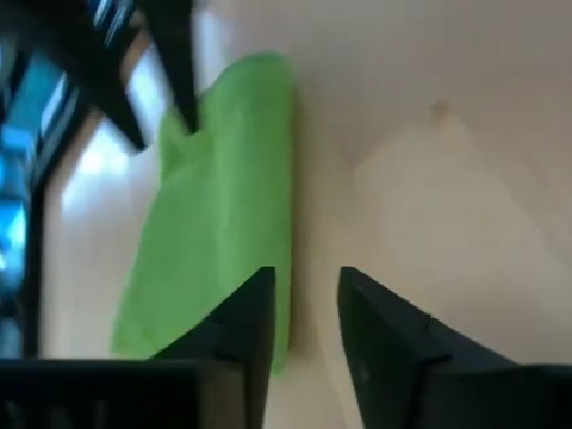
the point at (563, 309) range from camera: 11 centimetres
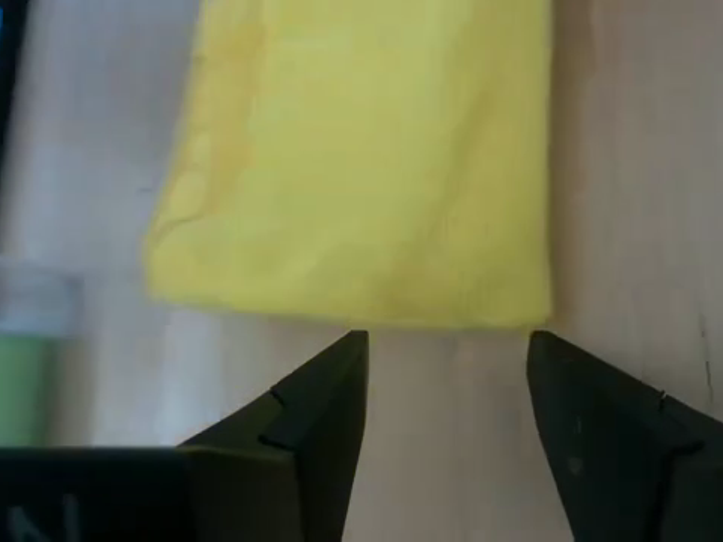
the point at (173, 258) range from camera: 17 centimetres
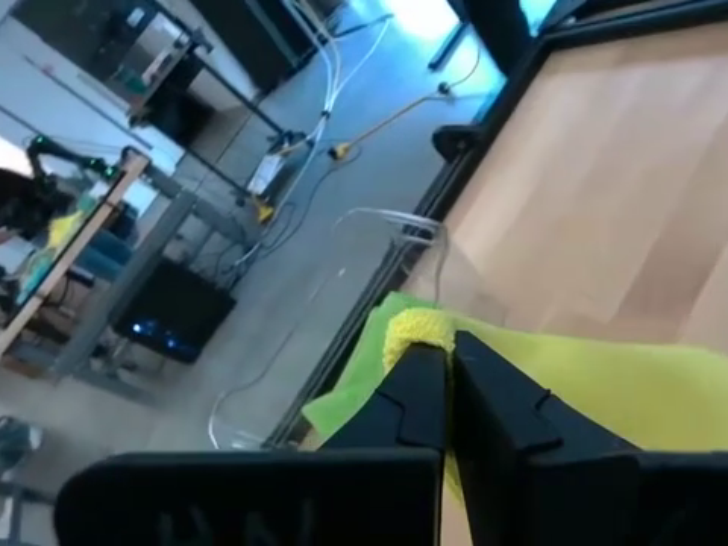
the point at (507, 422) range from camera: 7 centimetres
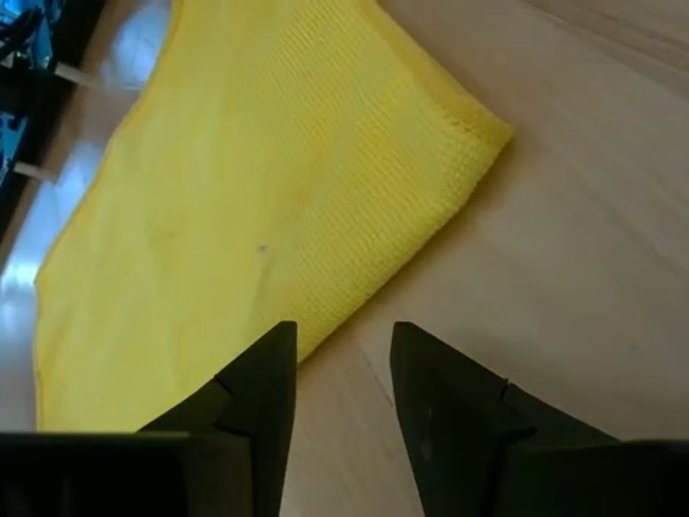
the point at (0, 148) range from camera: 46 centimetres
